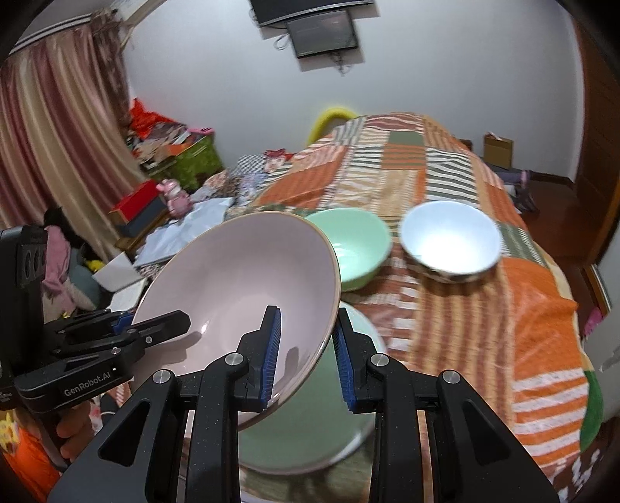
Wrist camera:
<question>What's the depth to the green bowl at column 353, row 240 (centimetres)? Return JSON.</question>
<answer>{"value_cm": 34.1}</answer>
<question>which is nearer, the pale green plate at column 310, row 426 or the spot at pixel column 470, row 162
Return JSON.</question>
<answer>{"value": "pale green plate at column 310, row 426"}</answer>
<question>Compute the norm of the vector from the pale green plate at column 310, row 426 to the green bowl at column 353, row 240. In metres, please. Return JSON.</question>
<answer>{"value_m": 0.252}</answer>
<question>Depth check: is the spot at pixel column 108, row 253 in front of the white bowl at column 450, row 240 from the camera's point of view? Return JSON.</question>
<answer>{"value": false}</answer>
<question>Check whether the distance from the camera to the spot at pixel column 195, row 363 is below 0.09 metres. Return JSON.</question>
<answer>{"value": false}</answer>
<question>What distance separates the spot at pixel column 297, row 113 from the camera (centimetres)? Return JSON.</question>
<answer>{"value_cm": 145.0}</answer>
